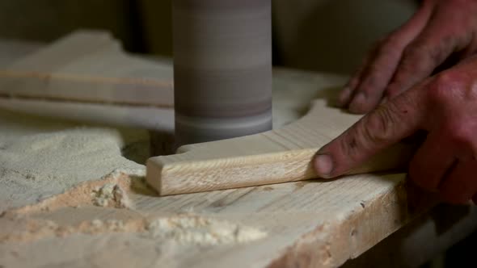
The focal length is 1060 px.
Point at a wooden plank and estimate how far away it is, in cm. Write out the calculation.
Position in the image: (261, 155)
Edges: (147, 177), (409, 145)
Apparent size = sqrt((409 - 147)**2 + (177 - 145)**2) = 264 px
True size ~ 20.0 cm
Distance from the camera = focal length * true size / apparent size = 1060 * 20.0 / 264 = 80.3 cm
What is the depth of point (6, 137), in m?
0.919
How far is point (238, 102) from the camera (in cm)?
84.5
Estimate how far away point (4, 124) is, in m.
0.958
